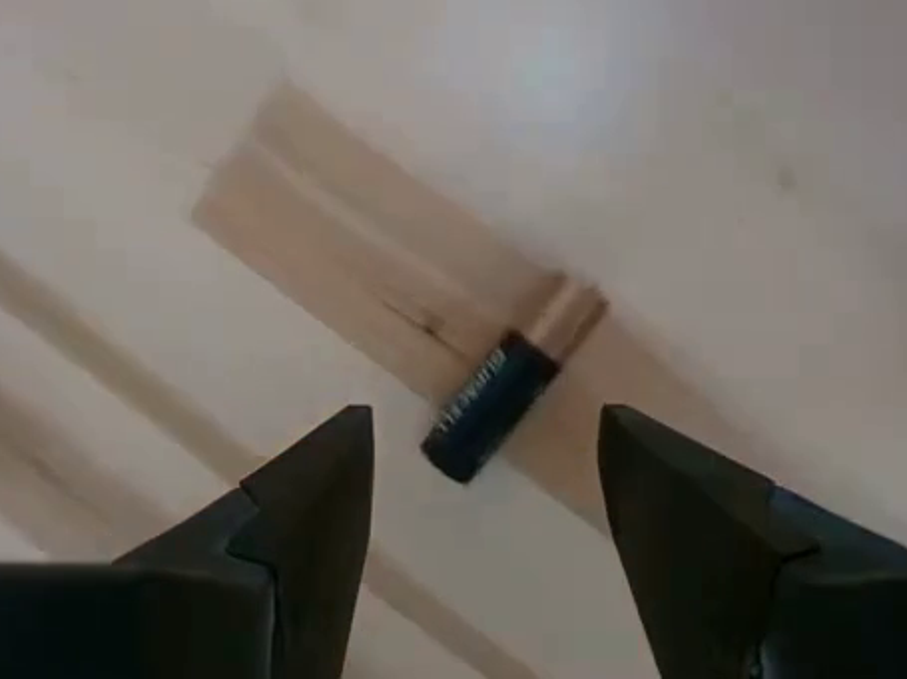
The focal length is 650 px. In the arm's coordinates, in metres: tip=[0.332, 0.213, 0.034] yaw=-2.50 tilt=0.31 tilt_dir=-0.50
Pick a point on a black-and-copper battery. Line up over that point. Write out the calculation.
Black-and-copper battery: pixel (505, 385)
Spot straight below the gripper: (490, 405)
Offset right in the image ≈ 0.003 m
Offset up in the image ≈ 0.005 m
Image right, in the arm's axes = (cos(yaw), sin(yaw)) = (cos(-2.50), sin(-2.50)) = (-0.801, -0.598)
Image up, in the arm's axes = (-sin(yaw), cos(yaw)) = (0.598, -0.801)
Move = offset right × image right + offset up × image up = 0.003 × (-0.801, -0.598) + 0.005 × (0.598, -0.801) = (0.001, -0.006) m
Target = tip + move = (0.332, 0.213) + (0.001, -0.006) = (0.333, 0.207) m
Length of the move = √(0.001² + (-0.006)²) = 0.006 m
Lined up before the move (within 0.02 m)? 0.006 < 0.02, so yes
